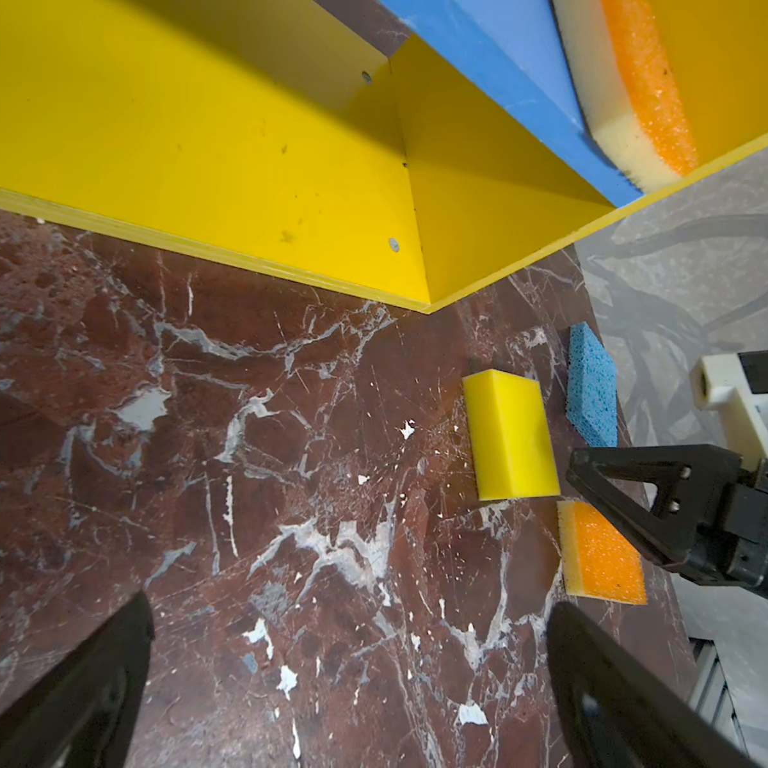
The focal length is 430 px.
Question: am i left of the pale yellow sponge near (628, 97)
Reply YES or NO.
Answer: YES

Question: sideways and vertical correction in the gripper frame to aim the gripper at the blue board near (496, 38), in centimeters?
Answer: 4.5 cm right / 11.5 cm up

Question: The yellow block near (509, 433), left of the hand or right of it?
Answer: right

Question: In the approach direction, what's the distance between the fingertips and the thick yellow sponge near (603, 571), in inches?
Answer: 7.5 in

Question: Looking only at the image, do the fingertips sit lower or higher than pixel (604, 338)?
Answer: lower

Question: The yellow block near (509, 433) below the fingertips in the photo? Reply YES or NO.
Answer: NO

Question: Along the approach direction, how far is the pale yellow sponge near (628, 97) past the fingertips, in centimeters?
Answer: 11.4 cm

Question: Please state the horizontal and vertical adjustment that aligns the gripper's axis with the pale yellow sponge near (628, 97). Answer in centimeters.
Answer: 10.1 cm right / 10.4 cm up

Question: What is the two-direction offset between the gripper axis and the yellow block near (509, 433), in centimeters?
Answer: 11.8 cm right / 7.8 cm down

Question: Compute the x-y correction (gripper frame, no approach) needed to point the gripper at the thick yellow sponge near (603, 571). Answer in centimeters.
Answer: 21.6 cm right / 20.4 cm down

